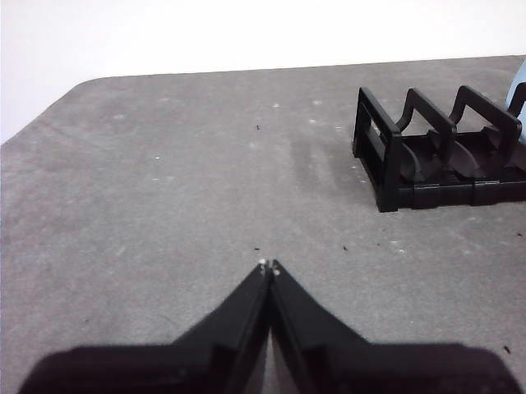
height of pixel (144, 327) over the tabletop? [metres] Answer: Its height is 0.000m.
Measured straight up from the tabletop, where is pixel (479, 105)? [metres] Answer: Its height is 0.068m.
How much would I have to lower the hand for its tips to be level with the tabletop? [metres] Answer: The drop is 0.116m.
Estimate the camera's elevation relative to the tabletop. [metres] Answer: It's 0.214m up.
